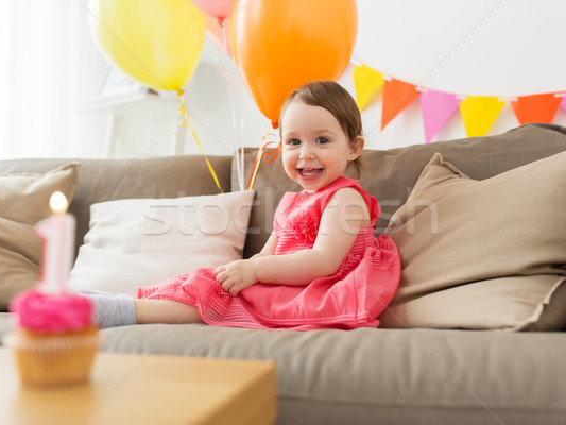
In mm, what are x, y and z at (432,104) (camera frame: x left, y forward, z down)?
(-581, 1983, -418)

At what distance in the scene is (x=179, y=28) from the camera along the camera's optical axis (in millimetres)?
1789

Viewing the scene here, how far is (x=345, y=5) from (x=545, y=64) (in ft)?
2.64

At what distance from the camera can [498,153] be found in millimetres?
1372

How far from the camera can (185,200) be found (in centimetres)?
156

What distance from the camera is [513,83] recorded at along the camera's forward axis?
1839mm

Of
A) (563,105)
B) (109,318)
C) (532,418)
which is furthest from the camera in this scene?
(563,105)

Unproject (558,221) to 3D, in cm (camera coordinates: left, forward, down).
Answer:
(-51, 95, 2)

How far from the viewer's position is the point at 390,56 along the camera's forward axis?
206cm

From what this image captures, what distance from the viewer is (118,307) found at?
1.05m

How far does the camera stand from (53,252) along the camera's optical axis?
345 millimetres

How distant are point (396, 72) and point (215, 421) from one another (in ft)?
6.20

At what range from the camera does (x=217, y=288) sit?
1.14m

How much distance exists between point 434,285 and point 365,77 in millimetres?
1264

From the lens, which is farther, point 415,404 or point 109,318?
point 109,318

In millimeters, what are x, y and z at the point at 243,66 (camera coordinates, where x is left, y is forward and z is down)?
(114, 1490, -424)

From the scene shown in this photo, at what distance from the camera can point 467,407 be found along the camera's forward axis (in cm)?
65

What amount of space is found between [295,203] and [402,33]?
1.04 m

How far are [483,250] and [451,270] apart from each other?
0.07m

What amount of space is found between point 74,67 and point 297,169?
1.97 m

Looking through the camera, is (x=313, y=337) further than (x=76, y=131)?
No

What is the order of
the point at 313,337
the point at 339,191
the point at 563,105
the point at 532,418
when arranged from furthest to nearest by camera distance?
the point at 563,105 > the point at 339,191 > the point at 313,337 > the point at 532,418
